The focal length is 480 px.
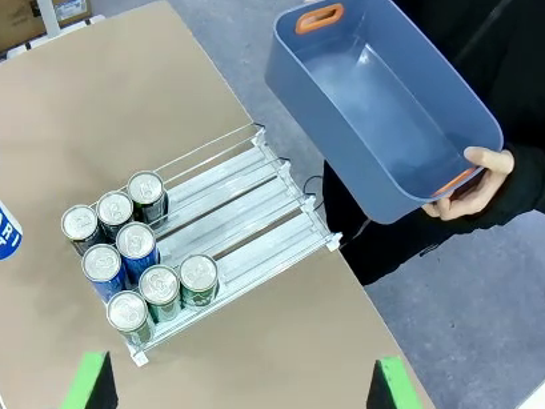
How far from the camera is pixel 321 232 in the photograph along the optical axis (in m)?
0.797

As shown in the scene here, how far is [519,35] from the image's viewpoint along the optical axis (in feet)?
1.812

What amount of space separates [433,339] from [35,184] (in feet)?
5.004

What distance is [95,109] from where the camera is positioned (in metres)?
0.840

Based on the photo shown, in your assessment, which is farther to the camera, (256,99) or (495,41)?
(256,99)

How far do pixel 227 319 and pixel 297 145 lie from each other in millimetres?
1302

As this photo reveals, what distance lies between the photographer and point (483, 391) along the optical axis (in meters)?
1.671

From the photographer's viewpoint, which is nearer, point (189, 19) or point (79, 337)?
point (79, 337)

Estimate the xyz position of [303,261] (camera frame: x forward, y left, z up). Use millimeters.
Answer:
(776, -50, -93)

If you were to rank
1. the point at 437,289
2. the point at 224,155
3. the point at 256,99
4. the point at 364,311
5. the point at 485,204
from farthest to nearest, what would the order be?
the point at 256,99 → the point at 437,289 → the point at 224,155 → the point at 364,311 → the point at 485,204

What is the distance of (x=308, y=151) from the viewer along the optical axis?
194.1cm

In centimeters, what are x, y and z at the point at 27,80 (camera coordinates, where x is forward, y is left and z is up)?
(85.0, 48.4, 25.6)

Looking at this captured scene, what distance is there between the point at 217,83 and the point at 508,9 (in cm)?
54.9

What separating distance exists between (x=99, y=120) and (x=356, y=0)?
1.635 feet

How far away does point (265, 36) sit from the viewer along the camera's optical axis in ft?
7.030

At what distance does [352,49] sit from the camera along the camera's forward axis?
688 mm

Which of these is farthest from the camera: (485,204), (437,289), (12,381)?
(437,289)

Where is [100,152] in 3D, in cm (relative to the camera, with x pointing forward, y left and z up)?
(80.6, 30.2, 9.5)

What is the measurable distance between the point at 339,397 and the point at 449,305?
126.4 cm

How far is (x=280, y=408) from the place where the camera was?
67.4 centimetres

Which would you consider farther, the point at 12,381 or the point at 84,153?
the point at 84,153

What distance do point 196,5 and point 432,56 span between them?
1822mm

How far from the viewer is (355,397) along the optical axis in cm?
69.7
